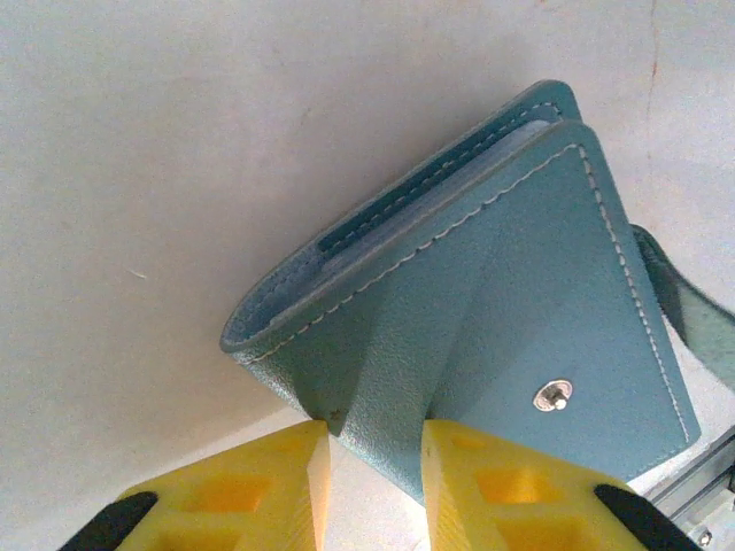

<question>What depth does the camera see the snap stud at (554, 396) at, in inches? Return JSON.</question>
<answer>{"result_in": 3.8}</answer>
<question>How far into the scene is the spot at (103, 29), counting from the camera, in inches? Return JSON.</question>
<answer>{"result_in": 2.6}</answer>
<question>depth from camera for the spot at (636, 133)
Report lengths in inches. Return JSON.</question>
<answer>{"result_in": 4.8}</answer>
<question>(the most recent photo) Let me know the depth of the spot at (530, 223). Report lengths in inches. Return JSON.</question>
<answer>{"result_in": 3.1}</answer>
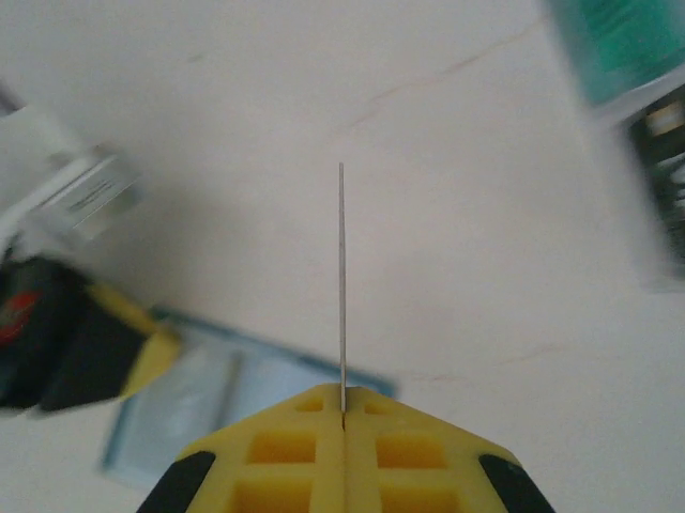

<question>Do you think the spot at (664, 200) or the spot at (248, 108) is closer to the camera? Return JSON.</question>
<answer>{"result": "spot at (664, 200)"}</answer>
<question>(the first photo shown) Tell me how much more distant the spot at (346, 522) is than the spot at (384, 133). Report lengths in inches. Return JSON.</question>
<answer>{"result_in": 1.4}</answer>
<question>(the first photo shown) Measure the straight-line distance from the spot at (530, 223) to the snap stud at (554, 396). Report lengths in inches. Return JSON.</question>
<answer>{"result_in": 1.6}</answer>
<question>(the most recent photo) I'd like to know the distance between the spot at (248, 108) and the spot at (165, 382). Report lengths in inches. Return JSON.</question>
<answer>{"result_in": 6.9}</answer>
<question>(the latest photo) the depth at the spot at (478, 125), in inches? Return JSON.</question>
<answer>{"result_in": 9.3}</answer>
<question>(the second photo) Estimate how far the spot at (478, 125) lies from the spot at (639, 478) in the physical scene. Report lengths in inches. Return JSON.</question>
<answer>{"result_in": 8.0}</answer>
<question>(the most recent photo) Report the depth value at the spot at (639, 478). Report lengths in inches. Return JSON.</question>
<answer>{"result_in": 8.5}</answer>
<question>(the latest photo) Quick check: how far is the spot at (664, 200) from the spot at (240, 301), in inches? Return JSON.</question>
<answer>{"result_in": 9.3}</answer>
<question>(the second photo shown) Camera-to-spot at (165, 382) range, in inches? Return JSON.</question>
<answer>{"result_in": 10.1}</answer>
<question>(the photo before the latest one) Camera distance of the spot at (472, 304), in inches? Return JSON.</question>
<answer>{"result_in": 3.2}</answer>
